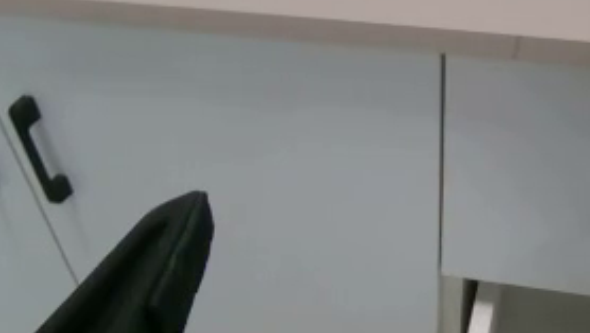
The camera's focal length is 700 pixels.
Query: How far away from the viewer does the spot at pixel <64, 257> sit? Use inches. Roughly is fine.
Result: about 29 inches
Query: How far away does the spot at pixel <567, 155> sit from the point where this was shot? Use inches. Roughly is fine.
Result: about 19 inches
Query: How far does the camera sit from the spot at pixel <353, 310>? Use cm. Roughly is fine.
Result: about 65 centimetres
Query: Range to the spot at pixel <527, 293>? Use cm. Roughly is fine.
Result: about 76 centimetres
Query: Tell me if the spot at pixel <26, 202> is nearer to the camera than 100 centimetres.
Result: yes
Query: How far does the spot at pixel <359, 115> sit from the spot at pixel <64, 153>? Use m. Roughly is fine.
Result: about 0.28 metres
